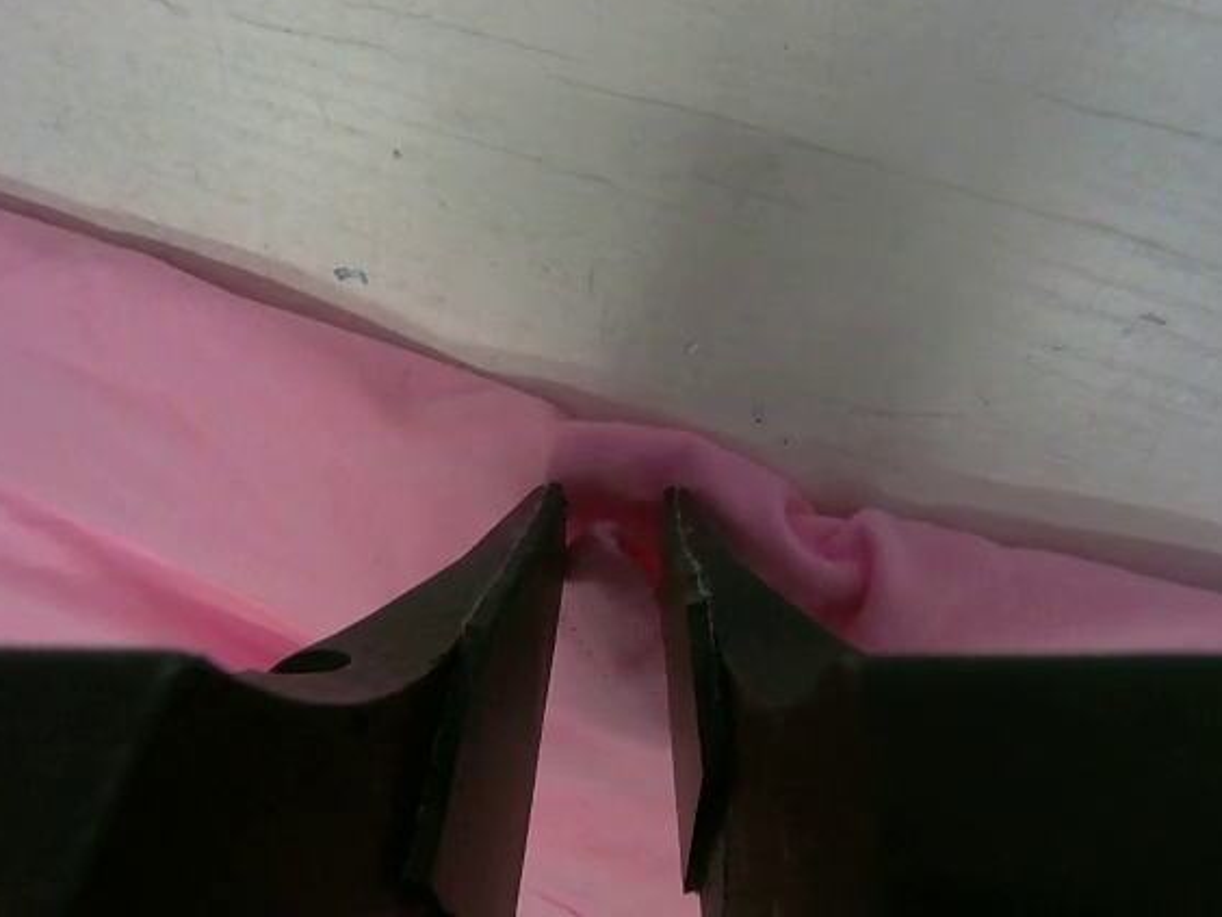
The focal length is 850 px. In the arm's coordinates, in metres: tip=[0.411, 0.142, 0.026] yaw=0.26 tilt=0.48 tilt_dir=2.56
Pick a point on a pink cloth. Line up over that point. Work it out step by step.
Pink cloth: pixel (196, 467)
Going straight down, the gripper lands at: (610, 504)
Gap right in the image ≈ -0.094 m
Gap up in the image ≈ -0.012 m (measured in the arm's xy plane; from this camera angle, the point appears above the landing spot)
Image right, in the arm's axes = (cos(yaw), sin(yaw)) = (cos(0.26), sin(0.26)) = (0.966, 0.257)
Image up, in the arm's axes = (-sin(yaw), cos(yaw)) = (-0.257, 0.966)
Move = gap right × image right + gap up × image up = -0.094 × (0.966, 0.257) + (-0.012) × (-0.257, 0.966) = (-0.088, -0.036) m
Target = tip + move = (0.411, 0.142) + (-0.088, -0.036) = (0.323, 0.106) m
Length of the move = √((-0.088)² + (-0.036)²) = 0.095 m
Lined up before the move (within 0.02 m)? 0.095 ≥ 0.02, so no
